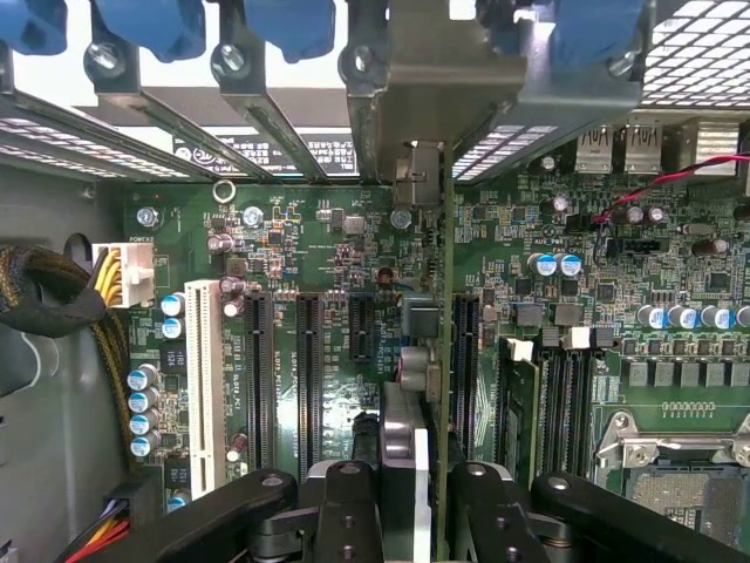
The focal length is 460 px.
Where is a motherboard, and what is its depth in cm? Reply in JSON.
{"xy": [600, 339], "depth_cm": 16.8}
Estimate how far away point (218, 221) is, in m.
0.18
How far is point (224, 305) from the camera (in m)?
0.18
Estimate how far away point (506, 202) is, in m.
0.18
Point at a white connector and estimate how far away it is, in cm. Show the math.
Pixel: (136, 255)
Opposite edges: (123, 243), (123, 307)
Size in pixels = 307 − 243 = 64 px
True size ≈ 2.3 cm
Depth = focal length × true size ÷ size in pixels = 460 × 2.3 ÷ 64 = 16.5 cm
